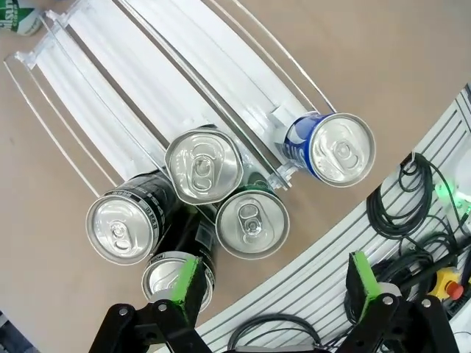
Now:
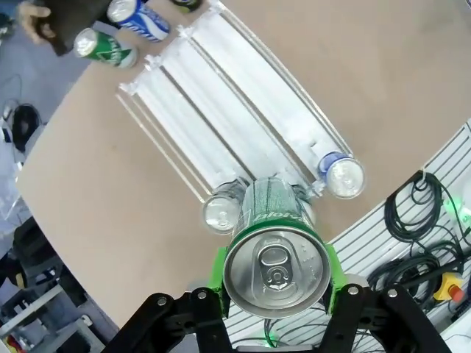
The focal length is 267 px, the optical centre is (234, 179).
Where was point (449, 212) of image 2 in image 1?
[440, 199]
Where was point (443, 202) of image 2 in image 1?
[434, 187]
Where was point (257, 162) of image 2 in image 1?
hidden
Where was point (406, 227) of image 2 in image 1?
[394, 221]
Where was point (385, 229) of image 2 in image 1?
[369, 226]
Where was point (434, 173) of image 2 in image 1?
[422, 153]
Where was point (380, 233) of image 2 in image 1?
[363, 231]
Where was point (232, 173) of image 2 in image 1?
[158, 161]
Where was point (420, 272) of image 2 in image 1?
[413, 272]
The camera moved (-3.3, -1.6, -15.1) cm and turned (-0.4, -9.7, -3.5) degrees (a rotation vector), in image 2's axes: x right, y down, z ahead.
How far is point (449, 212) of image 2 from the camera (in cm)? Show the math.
In image 1: (440, 199)
Lens distortion: too large to triangulate
Estimated depth ≈ 53.8 cm
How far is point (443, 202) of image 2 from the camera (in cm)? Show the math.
In image 1: (434, 187)
Lens distortion: too large to triangulate
Estimated depth ≈ 53.8 cm
